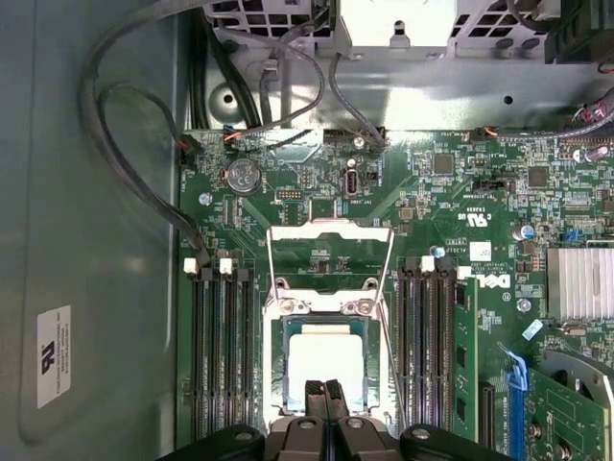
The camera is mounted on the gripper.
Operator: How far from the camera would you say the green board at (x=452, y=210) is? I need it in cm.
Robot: About 23.3 cm.
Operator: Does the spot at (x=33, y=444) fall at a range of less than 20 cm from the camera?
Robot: Yep
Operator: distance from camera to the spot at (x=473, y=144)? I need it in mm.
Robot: Depth: 234 mm.
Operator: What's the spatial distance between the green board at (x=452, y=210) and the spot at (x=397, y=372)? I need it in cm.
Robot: Looks like 10.4 cm.
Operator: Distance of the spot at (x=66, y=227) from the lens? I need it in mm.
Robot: Close to 132 mm.
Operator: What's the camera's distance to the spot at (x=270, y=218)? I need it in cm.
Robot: Roughly 23.5 cm from the viewpoint.
